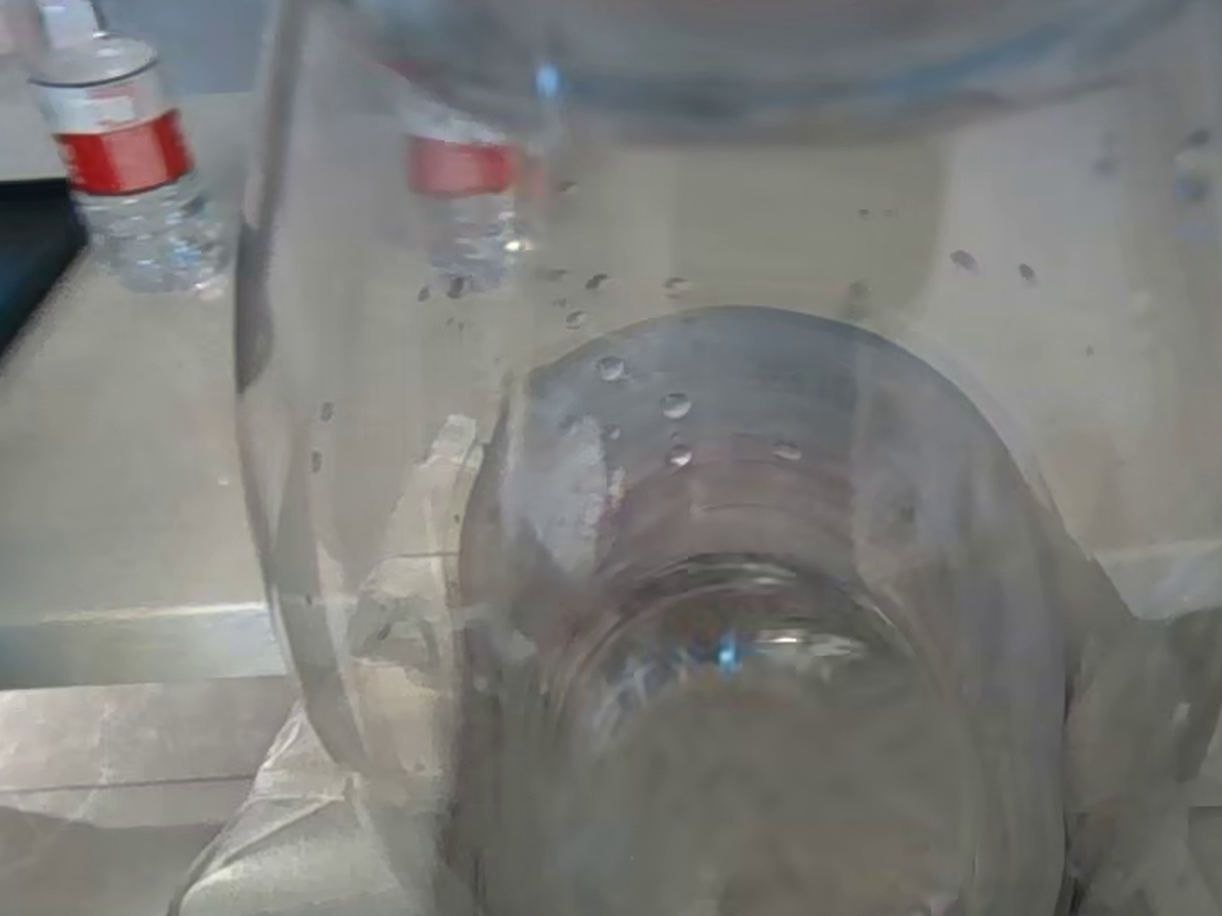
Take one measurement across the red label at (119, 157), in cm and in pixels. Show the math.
Real size ≈ 5.9 cm
Opposite edges: (68, 169), (185, 144)
Apparent size = sqrt((185 - 68)^2 + (169 - 144)^2) = 120 px
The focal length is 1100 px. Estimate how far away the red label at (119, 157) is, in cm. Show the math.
Depth = focal length * real size / apparent size = 1100 * 5.9 / 120 = 54.1 cm
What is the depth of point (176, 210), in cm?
58.0
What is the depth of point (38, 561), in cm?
43.6
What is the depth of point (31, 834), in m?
1.343
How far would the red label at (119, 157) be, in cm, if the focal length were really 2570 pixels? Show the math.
Depth = focal length * real size / apparent size = 2570 * 5.9 / 120 = 126.4 cm
